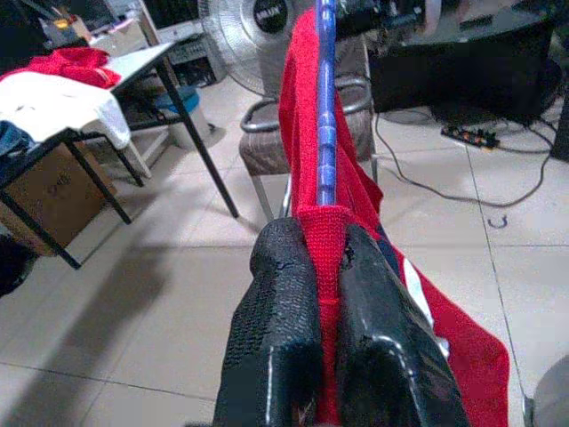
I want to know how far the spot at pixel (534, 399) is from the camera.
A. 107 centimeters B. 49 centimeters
B
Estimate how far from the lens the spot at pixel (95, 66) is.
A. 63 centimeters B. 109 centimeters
B
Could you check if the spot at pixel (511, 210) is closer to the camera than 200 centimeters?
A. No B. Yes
B
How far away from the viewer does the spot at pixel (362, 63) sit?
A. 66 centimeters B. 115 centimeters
B
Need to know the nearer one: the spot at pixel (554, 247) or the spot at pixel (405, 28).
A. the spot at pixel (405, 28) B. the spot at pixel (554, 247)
A
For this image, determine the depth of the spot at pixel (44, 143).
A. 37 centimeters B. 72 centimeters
B
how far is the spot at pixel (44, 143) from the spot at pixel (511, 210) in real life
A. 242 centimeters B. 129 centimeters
B
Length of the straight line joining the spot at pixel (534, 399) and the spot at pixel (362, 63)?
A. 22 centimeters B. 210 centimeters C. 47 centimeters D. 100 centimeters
D
